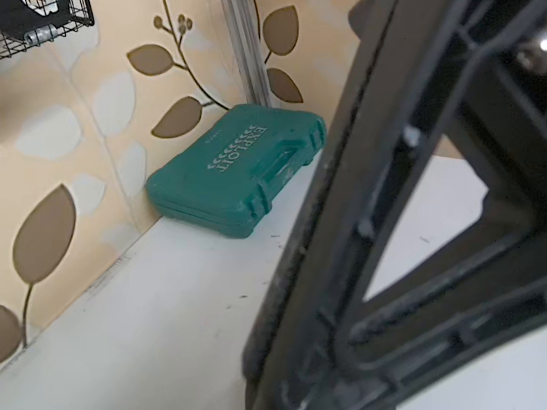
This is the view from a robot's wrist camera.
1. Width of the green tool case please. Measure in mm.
236 millimeters.
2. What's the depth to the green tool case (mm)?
657 millimeters.
